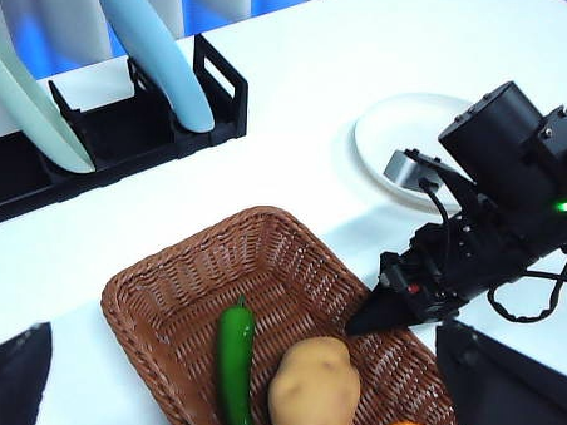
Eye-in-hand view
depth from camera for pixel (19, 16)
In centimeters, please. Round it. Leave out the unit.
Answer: 74
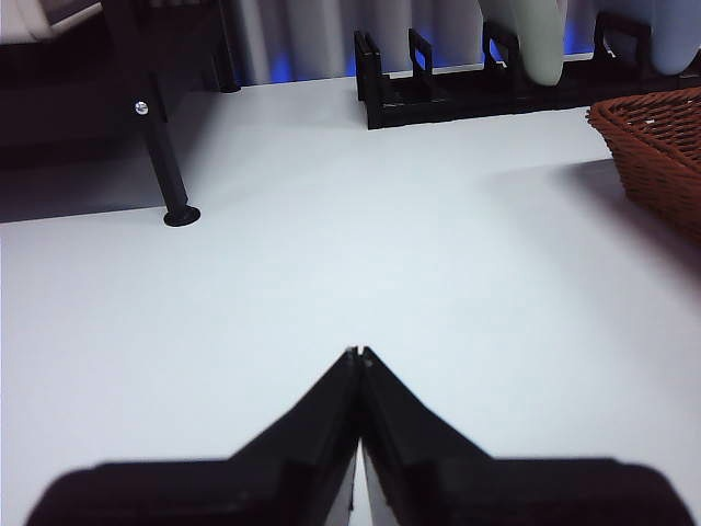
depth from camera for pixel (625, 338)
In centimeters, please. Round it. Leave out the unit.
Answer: 27
